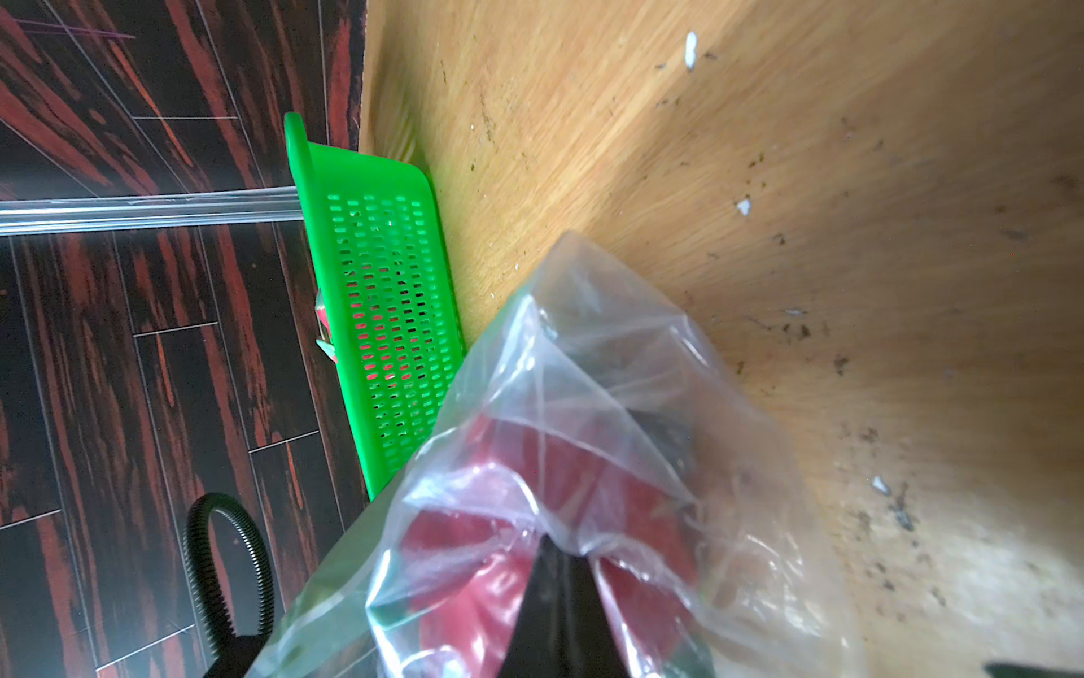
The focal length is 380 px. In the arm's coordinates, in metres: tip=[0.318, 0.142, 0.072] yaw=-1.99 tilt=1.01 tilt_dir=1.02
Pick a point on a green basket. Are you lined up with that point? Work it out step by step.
Green basket: at (367, 199)
Going straight down, the gripper lands at: (716, 459)
Error right in the picture ≈ -0.267 m
Error up in the picture ≈ 0.071 m
Picture right, in the arm's axes = (cos(yaw), sin(yaw)) = (cos(-1.99), sin(-1.99)) = (-0.407, -0.913)
Picture up, in the arm's axes = (-sin(yaw), cos(yaw)) = (0.913, -0.407)
Move = error right × picture right + error up × picture up = -0.267 × (-0.407, -0.913) + 0.071 × (0.913, -0.407) = (0.173, 0.215) m
Goal = tip + move = (0.318, 0.142) + (0.173, 0.215) = (0.491, 0.357) m
Distance to move = √(0.173² + 0.215²) = 0.276 m
Lined up (within 0.02 m)? 0.276 ≥ 0.02, so no
